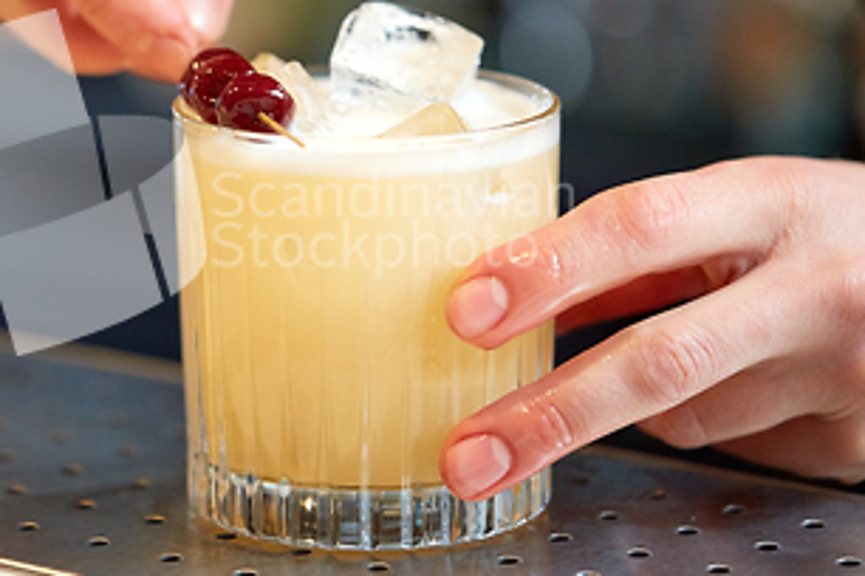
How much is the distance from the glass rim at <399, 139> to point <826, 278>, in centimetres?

I'd say 10.4 centimetres.

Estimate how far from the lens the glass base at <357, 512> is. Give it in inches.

I'd say 18.8 inches.

